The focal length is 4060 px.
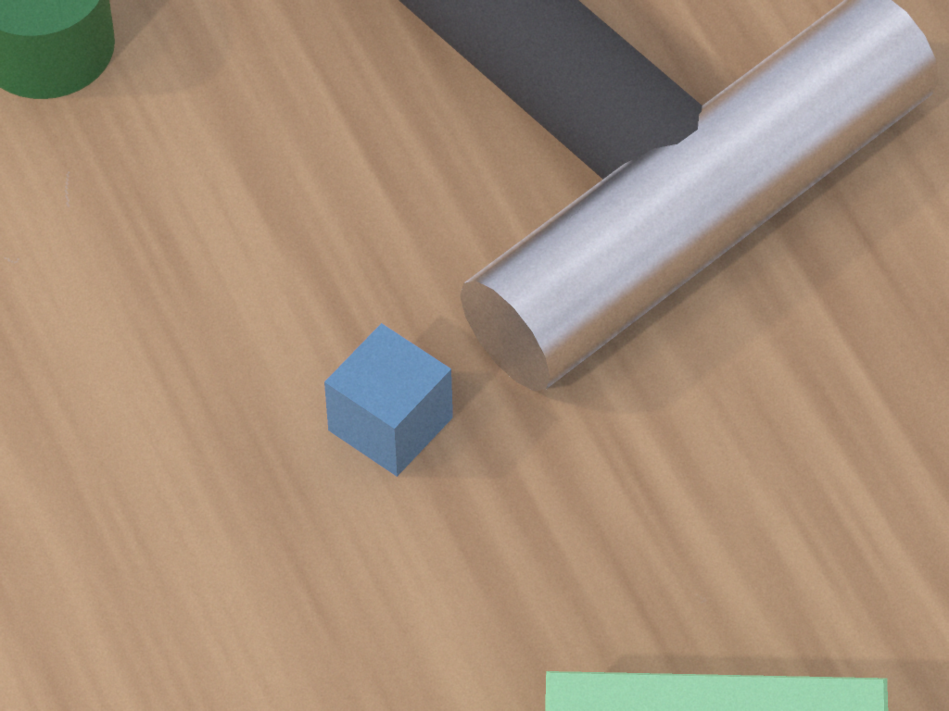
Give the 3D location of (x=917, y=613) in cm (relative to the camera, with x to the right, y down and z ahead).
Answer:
(8.6, 5.0, 79.3)

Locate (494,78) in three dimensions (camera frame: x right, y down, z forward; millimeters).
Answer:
(4, -58, 852)

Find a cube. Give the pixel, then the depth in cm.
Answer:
(388,399), 80.1 cm

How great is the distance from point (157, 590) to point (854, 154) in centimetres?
17.7

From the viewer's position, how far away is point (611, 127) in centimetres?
83.2

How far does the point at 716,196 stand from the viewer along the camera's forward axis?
32.30 inches

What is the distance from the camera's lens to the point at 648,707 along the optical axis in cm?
75.5

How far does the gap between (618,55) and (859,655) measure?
138 mm

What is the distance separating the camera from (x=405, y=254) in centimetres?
84.2

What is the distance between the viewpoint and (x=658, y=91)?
0.83m

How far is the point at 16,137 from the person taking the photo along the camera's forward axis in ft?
2.82

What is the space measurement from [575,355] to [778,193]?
2.23 inches

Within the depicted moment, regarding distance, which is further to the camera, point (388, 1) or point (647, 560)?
point (388, 1)

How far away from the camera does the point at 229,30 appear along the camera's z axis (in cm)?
87.5

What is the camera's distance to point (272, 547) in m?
0.80

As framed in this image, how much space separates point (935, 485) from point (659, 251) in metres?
0.07

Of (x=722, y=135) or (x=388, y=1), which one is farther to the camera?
(x=388, y=1)
